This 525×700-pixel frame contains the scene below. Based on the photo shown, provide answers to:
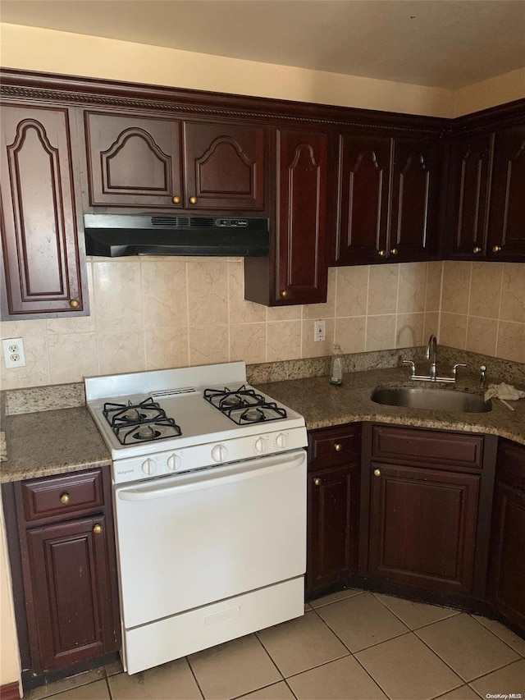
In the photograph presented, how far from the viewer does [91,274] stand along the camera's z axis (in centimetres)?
233

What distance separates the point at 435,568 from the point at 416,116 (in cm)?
210

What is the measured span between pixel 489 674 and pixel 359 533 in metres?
0.72

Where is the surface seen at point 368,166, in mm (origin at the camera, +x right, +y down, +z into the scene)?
(501, -867, 2496)

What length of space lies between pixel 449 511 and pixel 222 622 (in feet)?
3.50

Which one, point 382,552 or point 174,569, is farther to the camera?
point 382,552

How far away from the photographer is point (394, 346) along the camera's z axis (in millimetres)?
3107

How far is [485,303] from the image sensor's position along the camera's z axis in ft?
9.41

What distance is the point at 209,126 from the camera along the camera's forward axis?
2.13 metres

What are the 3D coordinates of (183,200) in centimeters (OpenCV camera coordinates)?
(-32, -60, 214)

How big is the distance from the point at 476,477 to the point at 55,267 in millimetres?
1907

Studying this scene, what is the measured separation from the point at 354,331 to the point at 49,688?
7.02 feet

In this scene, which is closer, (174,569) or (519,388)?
(174,569)

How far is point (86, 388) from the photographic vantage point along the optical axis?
2.37 meters

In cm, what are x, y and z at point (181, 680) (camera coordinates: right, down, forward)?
(-31, 126, 202)

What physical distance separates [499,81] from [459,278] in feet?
3.31

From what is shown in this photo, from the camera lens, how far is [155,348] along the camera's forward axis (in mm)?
2508

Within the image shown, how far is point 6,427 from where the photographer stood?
6.96 ft

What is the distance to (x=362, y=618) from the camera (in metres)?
2.36

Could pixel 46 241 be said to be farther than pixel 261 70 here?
No

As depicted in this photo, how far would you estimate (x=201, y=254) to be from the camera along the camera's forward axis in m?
2.15
